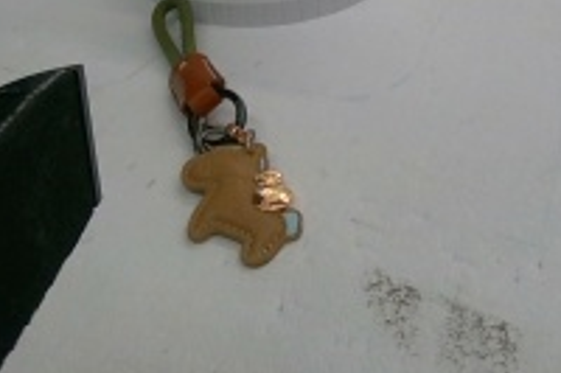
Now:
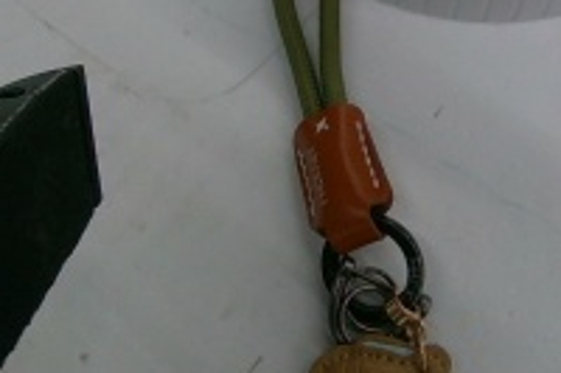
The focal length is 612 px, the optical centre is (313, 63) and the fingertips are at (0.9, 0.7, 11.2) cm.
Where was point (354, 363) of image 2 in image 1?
[208, 156]
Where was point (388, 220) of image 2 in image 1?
[224, 89]
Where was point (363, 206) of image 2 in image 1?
[207, 85]
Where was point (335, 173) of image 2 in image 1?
[191, 78]
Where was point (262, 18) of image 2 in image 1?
[147, 43]
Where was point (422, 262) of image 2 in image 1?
[245, 109]
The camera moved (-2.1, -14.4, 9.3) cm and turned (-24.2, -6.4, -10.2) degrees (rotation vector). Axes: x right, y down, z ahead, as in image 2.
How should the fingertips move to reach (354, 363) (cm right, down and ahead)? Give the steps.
Same point in image 1: (208, 156)
Lens distortion: small
Without the rotation = (208, 156) rotated by (24.2, 6.4, 10.2) degrees = (284, -120)
Parallax in y = -120 − 363 = -483 px
Pixels from centre = -120 − 63 = -183 px
Depth = (focal length × move down − pixels from centre × move ahead) / parallax = (612 × (-14.4) − (-183) × 9.3) / (-483) = (-8812.8 − (-1701.9)) / (-483) = -7110.9 / (-483) = 14.7 cm
Right of the camera = (x − centre x) × depth / focal length = (354 − 313) × 14.7 / 612 = 1.0 cm
Down from the camera = (y − centre y) × depth / focal length = (363 − 63) × 14.7 / 612 = 7.2 cm
From the fingertips = (right, down, depth) − fingertips = (1.0, 7.2, 14.7) − (0.9, 0.7, 11.2) = (0.1, 6.5, 3.5) cm
Would the fingertips close on that exact spot? no
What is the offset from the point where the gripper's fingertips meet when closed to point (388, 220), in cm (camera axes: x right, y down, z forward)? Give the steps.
Same point in image 1: (224, 89)
Lens distortion: small
Without the rotation = (224, 89) rotated by (24.2, 6.4, 10.2) degrees = (310, -191)
Parallax in y = -191 − 220 = -411 px
Pixels from centre = -191 − 63 = -254 px
Depth = (focal length × move down − pixels from centre × move ahead) / parallax = (612 × (-14.4) − (-254) × 9.3) / (-411) = (-8812.8 − (-2362.2)) / (-411) = -6450.6 / (-411) = 15.7 cm
Right of the camera = (x − centre x) × depth / focal length = (388 − 313) × 15.7 / 612 = 1.9 cm
Down from the camera = (y − centre y) × depth / focal length = (220 − 63) × 15.7 / 612 = 4.0 cm
From the fingertips = (right, down, depth) − fingertips = (1.9, 4.0, 15.7) − (0.9, 0.7, 11.2) = (1.0, 3.3, 4.5) cm
Would the fingertips close on that exact spot? no
